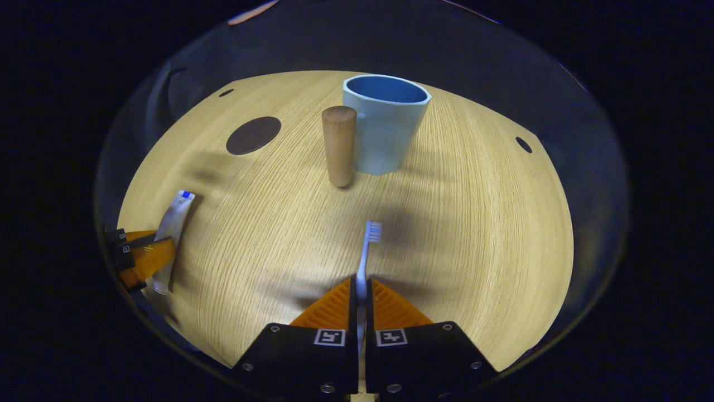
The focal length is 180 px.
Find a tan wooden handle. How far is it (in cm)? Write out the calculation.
Pixel: (338, 145)
Endpoints: (324, 147), (354, 147)
Apparent size = 354 - 324 = 30 px
Real size: about 2.1 cm
Distance = focal length * real size / apparent size = 180 * 2.1 / 30 = 12.6 cm
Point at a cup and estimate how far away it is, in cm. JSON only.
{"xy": [385, 125], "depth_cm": 13.1}
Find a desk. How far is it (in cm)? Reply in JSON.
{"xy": [474, 223], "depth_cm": 17.1}
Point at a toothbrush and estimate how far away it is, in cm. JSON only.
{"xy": [362, 282], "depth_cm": 13.4}
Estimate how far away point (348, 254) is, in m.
0.152
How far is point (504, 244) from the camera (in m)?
0.160
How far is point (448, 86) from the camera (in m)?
0.314
